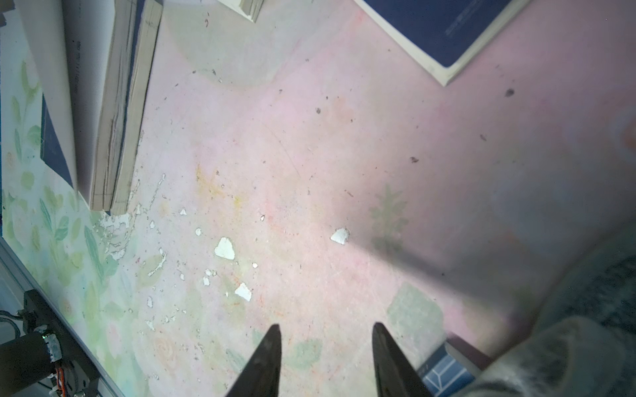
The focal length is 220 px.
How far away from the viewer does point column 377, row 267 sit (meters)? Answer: 0.13 m.
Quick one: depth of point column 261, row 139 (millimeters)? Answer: 158 mm.
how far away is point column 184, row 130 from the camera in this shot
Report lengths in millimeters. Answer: 189 mm.
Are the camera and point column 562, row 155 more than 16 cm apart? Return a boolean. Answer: False
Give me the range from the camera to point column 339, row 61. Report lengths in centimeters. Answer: 13 cm.
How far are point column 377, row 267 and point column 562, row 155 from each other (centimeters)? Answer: 10 cm.
